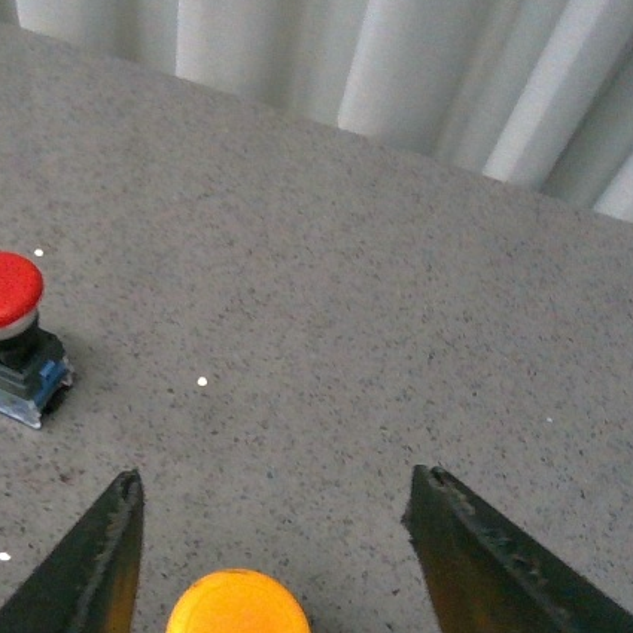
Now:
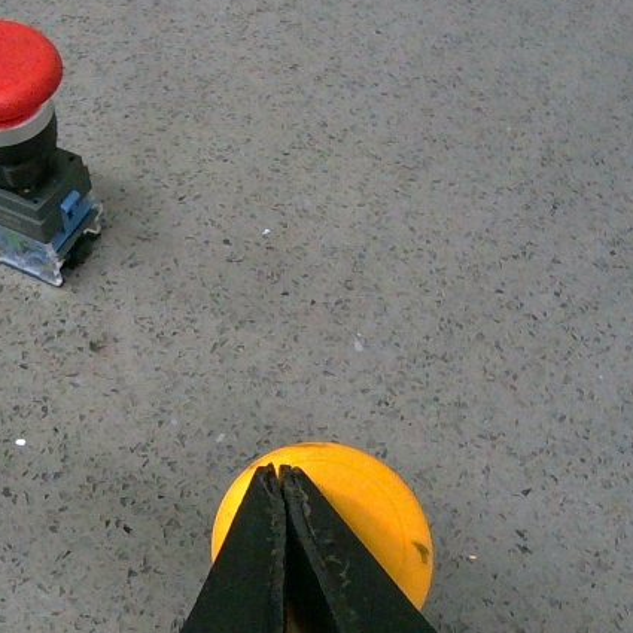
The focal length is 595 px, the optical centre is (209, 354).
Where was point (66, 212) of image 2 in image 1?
[44, 376]
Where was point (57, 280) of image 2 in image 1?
[36, 425]
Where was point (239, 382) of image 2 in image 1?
[175, 505]
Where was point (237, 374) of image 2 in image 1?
[174, 499]
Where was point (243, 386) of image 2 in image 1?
[178, 509]
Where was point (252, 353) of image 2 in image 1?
[186, 482]
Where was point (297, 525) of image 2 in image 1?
on the gripper
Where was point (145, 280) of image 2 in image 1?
[105, 423]
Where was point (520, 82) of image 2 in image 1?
[409, 253]
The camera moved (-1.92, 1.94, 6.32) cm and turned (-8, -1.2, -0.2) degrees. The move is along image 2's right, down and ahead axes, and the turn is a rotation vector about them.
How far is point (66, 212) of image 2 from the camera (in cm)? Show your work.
Match in image 1: (44, 376)
Lens distortion: small
With the camera's turn undone = (44, 376) rotated by (8, 1.2, 0.2) degrees = (57, 292)
Shift in y = 292 - 212 = 80 px
Pixels from centre = 292 - 354 = -62 px
Depth = (focal length * move down - pixels from centre * move ahead) / shift = (595 * 1.94 - (-62) * 6.32) / 80 = (1154.3 - (-391.84)) / 80 = 1546.14 / 80 = 19.3 cm
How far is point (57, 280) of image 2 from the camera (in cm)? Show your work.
Match in image 1: (36, 425)
Lens distortion: small
With the camera's turn undone = (36, 425) rotated by (8, 1.2, 0.2) degrees = (50, 341)
Shift in y = 341 - 280 = 61 px
Pixels from centre = 341 - 354 = -13 px
Depth = (focal length * move down - pixels from centre * move ahead) / shift = (595 * 1.94 - (-13) * 6.32) / 61 = (1154.3 - (-82.16)) / 61 = 1236.46 / 61 = 20.3 cm
